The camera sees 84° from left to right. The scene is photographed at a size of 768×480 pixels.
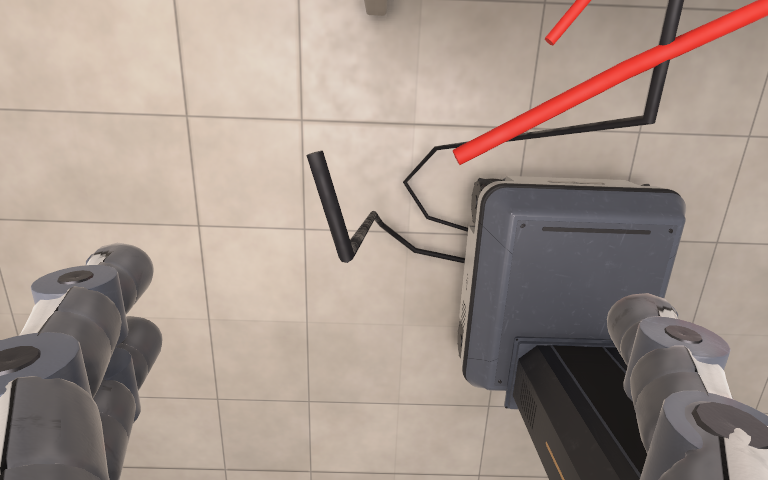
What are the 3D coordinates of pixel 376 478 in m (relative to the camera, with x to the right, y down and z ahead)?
(-0.027, 0.851, 1.525)

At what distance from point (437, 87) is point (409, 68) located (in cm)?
8.6

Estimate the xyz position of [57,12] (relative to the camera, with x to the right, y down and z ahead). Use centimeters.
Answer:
(-79.7, -55.5, 104.3)

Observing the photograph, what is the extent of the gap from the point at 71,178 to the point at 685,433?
4.736 ft

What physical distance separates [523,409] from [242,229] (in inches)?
34.46

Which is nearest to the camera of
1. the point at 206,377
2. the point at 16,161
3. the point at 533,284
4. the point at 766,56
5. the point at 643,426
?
the point at 643,426

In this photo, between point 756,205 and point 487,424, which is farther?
point 487,424

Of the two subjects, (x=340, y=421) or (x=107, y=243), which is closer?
(x=107, y=243)

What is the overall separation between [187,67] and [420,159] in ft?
2.105

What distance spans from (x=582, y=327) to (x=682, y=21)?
0.795 meters

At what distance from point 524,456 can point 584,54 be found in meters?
1.296

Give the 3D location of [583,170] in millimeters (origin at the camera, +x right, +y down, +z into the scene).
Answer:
(548, -191, 1174)

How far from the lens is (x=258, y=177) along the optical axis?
3.857ft

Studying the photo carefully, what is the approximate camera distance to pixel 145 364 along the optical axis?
0.379 ft

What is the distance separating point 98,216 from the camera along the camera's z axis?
120.9cm

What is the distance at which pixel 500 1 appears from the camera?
40.94 inches

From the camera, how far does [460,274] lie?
1.272 metres

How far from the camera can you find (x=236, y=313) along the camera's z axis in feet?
4.299

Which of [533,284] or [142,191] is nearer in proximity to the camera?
[533,284]

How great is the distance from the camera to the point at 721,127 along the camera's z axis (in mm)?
1138

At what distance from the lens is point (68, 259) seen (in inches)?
49.24

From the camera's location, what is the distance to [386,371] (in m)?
1.380

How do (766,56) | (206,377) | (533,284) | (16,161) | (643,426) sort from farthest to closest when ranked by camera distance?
(206,377) → (16,161) → (766,56) → (533,284) → (643,426)
